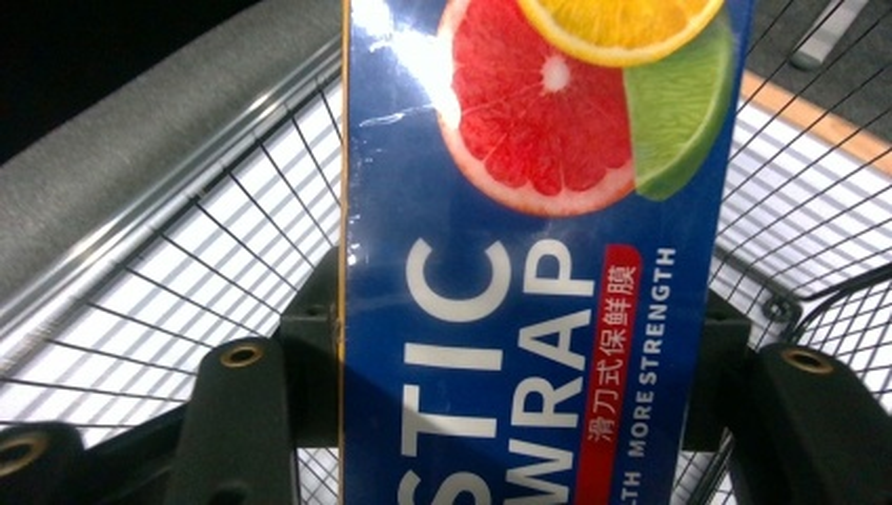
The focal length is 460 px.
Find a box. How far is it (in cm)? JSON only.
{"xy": [537, 158], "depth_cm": 5.4}
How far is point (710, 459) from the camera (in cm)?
23.5
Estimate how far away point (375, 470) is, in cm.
6.3
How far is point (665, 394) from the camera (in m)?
0.061
